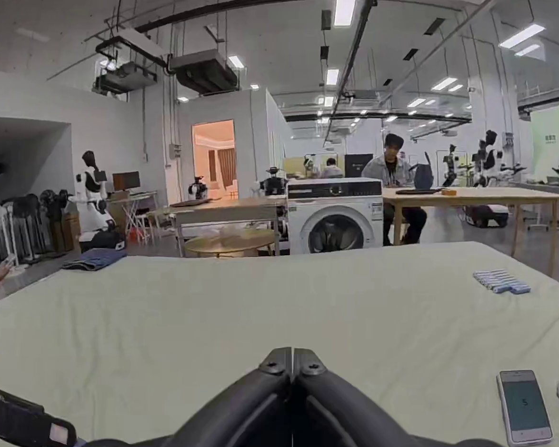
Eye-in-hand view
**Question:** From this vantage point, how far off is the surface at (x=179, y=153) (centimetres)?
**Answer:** 648.5cm

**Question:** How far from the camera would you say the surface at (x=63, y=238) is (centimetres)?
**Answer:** 392.2cm

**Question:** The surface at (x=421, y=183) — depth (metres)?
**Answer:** 1.995m

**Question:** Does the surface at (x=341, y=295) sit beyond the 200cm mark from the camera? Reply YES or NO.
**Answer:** NO

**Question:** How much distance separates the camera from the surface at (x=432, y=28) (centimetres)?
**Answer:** 575.1cm

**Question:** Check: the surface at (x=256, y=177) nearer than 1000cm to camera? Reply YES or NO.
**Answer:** YES

